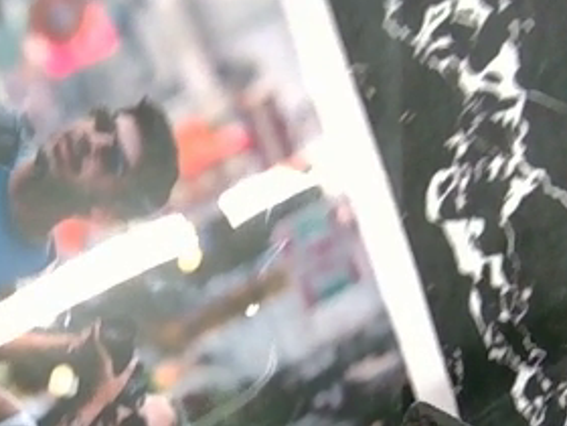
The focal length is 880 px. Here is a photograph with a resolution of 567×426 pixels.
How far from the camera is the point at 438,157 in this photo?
1.202 ft

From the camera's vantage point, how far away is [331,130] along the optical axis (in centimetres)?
33.5

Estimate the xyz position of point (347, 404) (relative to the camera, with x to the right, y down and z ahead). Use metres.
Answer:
(0.025, 0.078, 0.358)

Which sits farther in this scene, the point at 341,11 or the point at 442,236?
the point at 442,236

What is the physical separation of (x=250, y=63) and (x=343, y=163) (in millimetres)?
53

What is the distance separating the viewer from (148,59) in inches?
11.77

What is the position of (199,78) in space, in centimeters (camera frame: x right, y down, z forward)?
(-3.0, -4.6, 30.8)

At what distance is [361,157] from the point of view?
34.3 centimetres

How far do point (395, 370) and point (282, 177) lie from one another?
0.097 metres

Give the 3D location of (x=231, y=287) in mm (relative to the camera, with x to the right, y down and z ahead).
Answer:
(-20, 28, 326)

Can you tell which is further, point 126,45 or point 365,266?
point 365,266

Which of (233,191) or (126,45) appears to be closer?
(126,45)

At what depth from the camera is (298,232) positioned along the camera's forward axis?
1.099 ft

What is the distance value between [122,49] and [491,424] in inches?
9.23

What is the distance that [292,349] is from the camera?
342 millimetres

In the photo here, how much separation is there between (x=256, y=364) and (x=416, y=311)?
0.072m

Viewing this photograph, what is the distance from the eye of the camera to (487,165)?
0.377 metres

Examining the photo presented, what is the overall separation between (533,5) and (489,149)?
5.8 centimetres

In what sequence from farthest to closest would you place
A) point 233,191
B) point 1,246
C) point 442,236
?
point 442,236, point 233,191, point 1,246

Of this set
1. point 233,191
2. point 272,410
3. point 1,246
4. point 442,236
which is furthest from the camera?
point 442,236

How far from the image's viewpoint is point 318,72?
33.0 cm

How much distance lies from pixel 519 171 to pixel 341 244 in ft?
0.296

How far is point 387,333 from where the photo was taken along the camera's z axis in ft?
1.183
